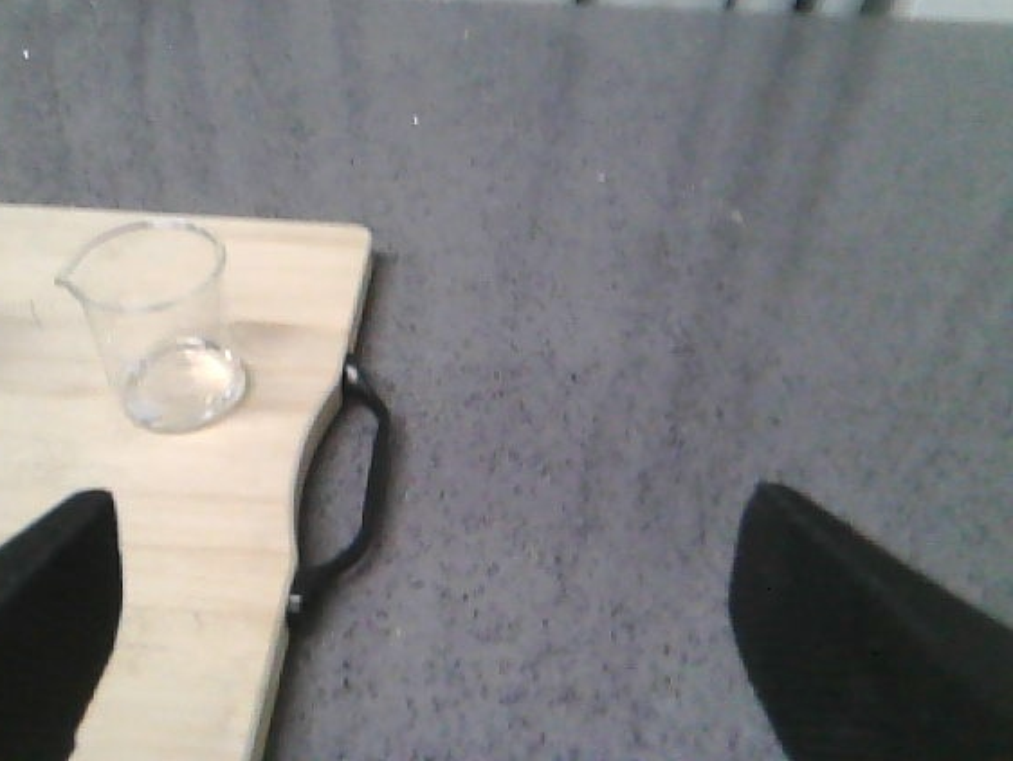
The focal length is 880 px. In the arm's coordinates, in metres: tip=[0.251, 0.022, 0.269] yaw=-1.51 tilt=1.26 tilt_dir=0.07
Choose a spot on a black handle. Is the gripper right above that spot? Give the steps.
Black handle: pixel (314, 579)
Where the gripper would land: below the image
Offset right in the image: about -0.044 m
Offset up in the image: about 0.087 m
Image right, in the arm's axes = (cos(yaw), sin(yaw)) = (cos(-1.51), sin(-1.51)) = (0.061, -0.998)
Image up, in the arm's axes = (-sin(yaw), cos(yaw)) = (0.998, 0.061)
Move = offset right * image right + offset up * image up = -0.044 * (0.061, -0.998) + 0.087 * (0.998, 0.061) = (0.084, 0.049) m
Target = tip + move = (0.251, 0.022) + (0.084, 0.049) = (0.335, 0.071) m
Distance to move = sqrt(0.084^2 + 0.049^2) = 0.097 m
Lined up (within 0.02 m)? 0.097 >= 0.02, so no
